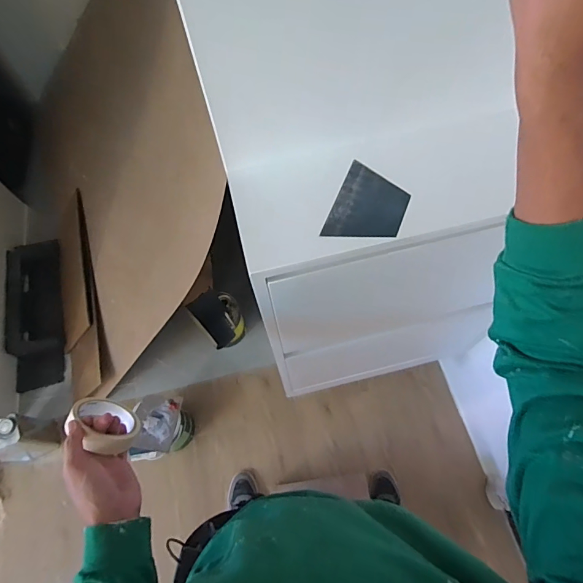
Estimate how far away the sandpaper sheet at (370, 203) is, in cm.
59.2
